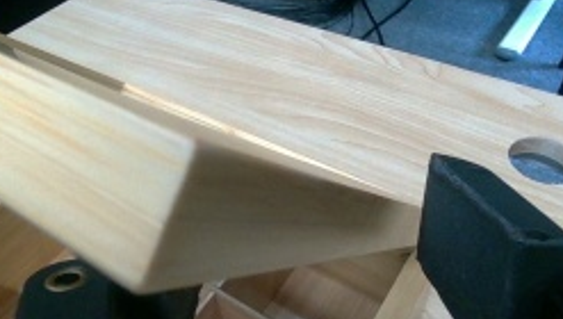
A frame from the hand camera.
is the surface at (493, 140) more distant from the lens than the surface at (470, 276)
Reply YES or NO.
YES
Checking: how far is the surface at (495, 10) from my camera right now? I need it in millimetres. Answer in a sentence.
The z-distance from the camera to the surface at (495, 10) is 1677 mm.
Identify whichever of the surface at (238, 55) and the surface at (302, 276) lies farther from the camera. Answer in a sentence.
Ranking the surface at (238, 55) and the surface at (302, 276) by depth, the farther comes out as the surface at (238, 55).
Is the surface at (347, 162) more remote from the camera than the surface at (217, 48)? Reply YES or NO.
NO
